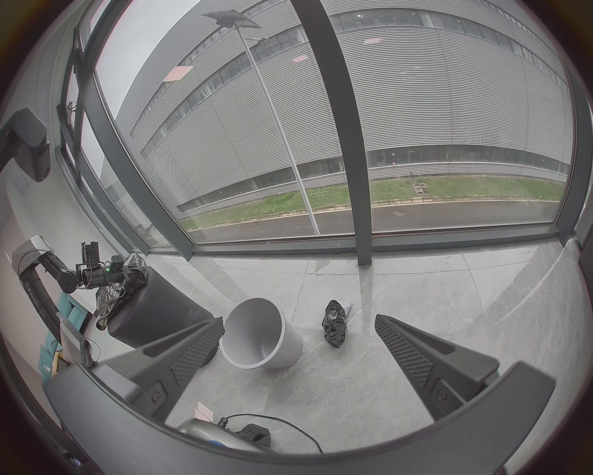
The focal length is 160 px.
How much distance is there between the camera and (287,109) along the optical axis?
0.47 meters

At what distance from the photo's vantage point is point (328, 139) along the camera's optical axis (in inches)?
20.25

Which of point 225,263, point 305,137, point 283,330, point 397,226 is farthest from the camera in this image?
point 225,263

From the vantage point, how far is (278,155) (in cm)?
60.2

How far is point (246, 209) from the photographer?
875mm

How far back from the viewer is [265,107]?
477mm

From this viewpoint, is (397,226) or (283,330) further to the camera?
(397,226)

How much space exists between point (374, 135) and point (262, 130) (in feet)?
1.35

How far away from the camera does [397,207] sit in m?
0.62

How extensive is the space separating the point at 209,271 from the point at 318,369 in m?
0.97

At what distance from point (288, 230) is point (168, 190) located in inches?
36.24

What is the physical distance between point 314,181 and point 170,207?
1145 mm

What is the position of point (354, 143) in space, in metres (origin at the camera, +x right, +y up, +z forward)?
(0.157, 0.258, 0.385)

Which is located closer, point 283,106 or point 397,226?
point 283,106

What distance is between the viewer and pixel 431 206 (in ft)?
1.83

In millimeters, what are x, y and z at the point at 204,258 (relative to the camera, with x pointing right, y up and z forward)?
(-782, -170, 1249)

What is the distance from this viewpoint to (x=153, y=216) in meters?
1.02

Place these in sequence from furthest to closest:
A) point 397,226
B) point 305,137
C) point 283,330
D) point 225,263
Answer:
1. point 225,263
2. point 397,226
3. point 305,137
4. point 283,330

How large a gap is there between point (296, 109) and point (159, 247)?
2446 mm

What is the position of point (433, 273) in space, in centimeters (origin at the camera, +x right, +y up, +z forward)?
(58.5, -15.2, 54.6)

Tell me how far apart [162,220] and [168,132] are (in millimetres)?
760

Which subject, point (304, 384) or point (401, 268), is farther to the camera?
point (401, 268)

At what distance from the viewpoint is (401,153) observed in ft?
1.53
